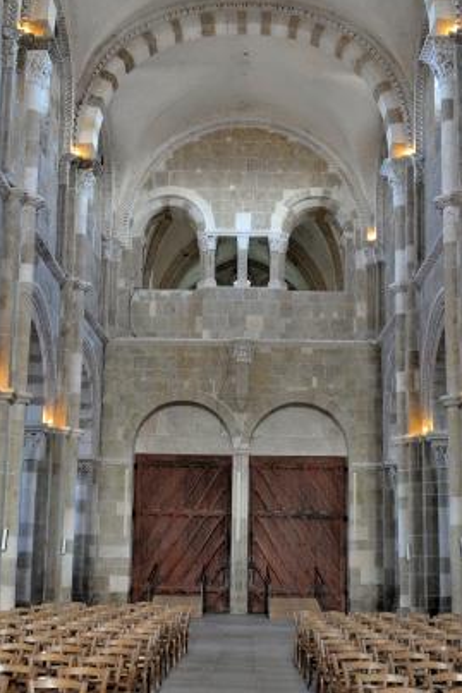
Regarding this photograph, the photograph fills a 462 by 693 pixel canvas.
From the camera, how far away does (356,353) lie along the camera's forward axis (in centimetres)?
2764

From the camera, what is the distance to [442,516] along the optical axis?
68.6ft

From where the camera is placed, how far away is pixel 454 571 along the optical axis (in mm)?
17108

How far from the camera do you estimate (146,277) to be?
33.2 metres

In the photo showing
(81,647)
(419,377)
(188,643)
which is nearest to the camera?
(81,647)

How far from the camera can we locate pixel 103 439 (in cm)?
2733

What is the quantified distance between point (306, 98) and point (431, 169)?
7639mm

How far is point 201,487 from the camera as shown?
89.9ft

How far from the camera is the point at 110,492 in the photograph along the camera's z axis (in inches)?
1071

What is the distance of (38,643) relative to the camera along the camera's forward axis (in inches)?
391

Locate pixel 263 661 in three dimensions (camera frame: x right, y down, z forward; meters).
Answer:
(0.53, 5.09, 15.85)

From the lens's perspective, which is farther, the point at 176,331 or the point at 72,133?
the point at 176,331

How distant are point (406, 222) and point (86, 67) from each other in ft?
27.9

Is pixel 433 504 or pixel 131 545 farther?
pixel 131 545

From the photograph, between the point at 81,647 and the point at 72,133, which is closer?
the point at 81,647

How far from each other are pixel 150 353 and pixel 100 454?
3.17 m

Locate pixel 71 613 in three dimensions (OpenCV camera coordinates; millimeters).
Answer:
(-2463, 4105, 15102)

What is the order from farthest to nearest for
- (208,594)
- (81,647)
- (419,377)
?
(208,594), (419,377), (81,647)

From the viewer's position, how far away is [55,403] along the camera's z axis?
22.1 meters

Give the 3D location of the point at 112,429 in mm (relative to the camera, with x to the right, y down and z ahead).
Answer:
(-3303, 2300, 27398)

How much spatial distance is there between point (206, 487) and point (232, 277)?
11140 mm

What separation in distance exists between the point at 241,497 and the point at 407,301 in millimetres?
7628

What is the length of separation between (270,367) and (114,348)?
4.44 meters
